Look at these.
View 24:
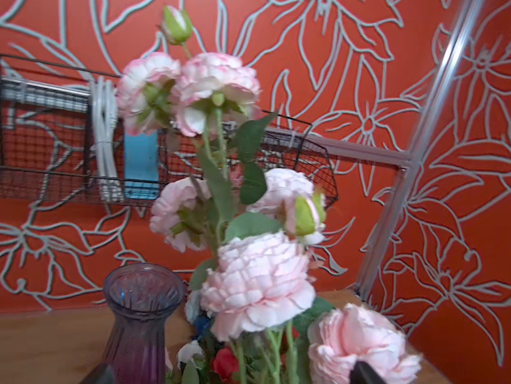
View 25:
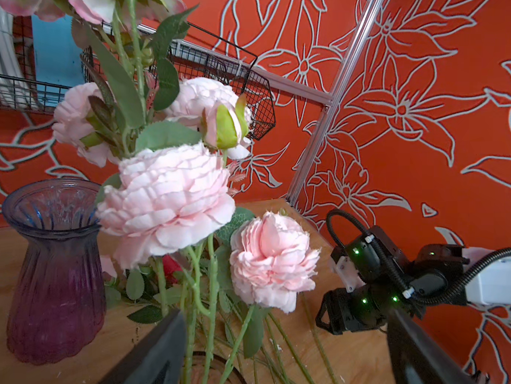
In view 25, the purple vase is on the left.
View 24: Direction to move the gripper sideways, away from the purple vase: right.
